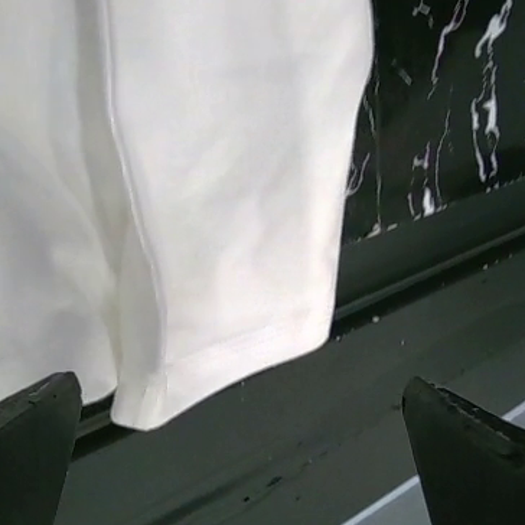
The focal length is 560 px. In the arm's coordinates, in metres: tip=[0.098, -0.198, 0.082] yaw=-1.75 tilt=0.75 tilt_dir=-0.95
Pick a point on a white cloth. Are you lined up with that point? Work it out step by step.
White cloth: at (56, 169)
Spot straight below the gripper: (153, 325)
Offset right in the image ≈ -0.026 m
Offset up in the image ≈ 0.052 m
Image right, in the arm's axes = (cos(yaw), sin(yaw)) = (cos(-1.75), sin(-1.75)) = (-0.178, -0.984)
Image up, in the arm's axes = (-sin(yaw), cos(yaw)) = (0.984, -0.178)
Move = offset right * image right + offset up * image up = -0.026 * (-0.178, -0.984) + 0.052 * (0.984, -0.178) = (0.056, 0.016) m
Goal = tip + move = (0.098, -0.198) + (0.056, 0.016) = (0.154, -0.182) m
Distance to move = sqrt(0.056^2 + 0.016^2) = 0.058 m
Lined up (within 0.02 m)? 0.058 >= 0.02, so no
